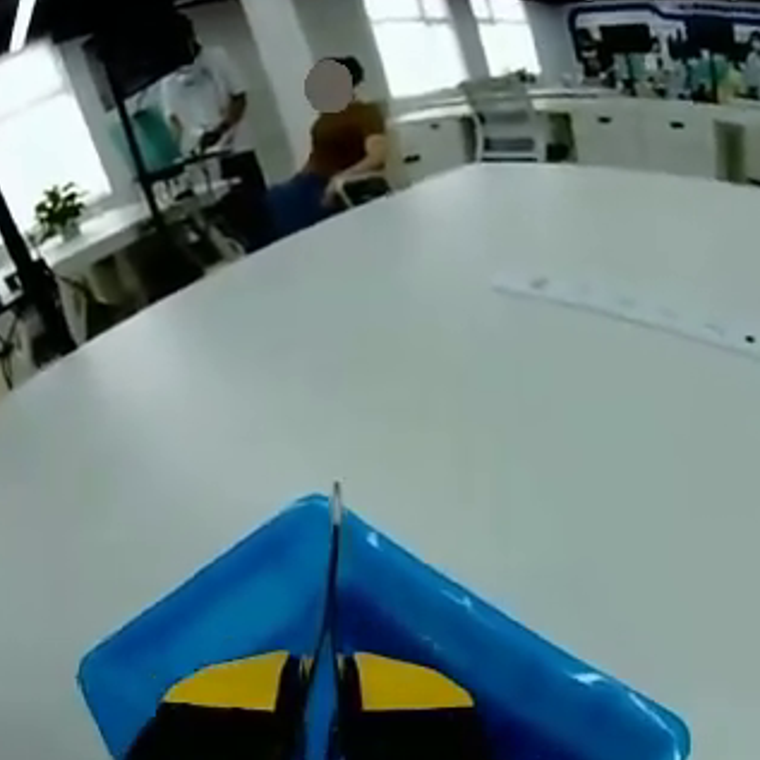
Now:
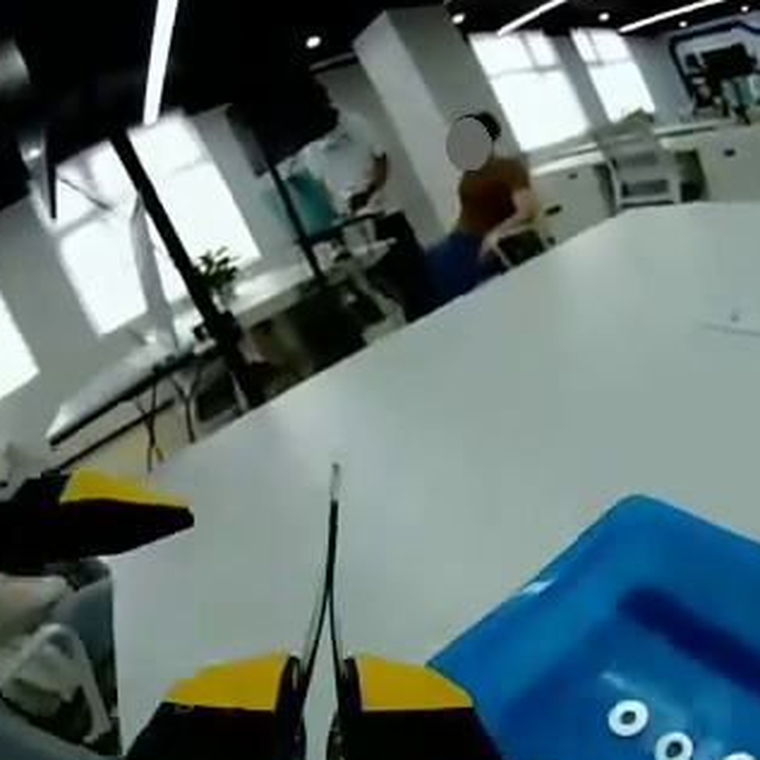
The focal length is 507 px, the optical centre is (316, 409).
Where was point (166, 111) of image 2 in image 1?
[34, 38]
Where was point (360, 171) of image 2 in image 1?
[215, 109]
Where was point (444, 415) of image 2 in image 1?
[215, 378]
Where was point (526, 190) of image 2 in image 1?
[380, 136]
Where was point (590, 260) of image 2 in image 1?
[415, 213]
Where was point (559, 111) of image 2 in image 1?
[439, 63]
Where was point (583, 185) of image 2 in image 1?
[445, 136]
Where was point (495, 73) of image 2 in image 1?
[378, 19]
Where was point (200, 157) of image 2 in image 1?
[61, 86]
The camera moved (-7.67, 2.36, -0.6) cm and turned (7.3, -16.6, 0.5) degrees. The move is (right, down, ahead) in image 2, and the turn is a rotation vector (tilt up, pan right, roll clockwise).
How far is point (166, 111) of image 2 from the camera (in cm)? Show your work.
In image 1: (34, 38)
Lens distortion: too large to triangulate
Depth ≈ 386.7 cm
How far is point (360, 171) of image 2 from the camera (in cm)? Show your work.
In image 1: (215, 109)
Lens distortion: too large to triangulate
Depth ≈ 247.4 cm
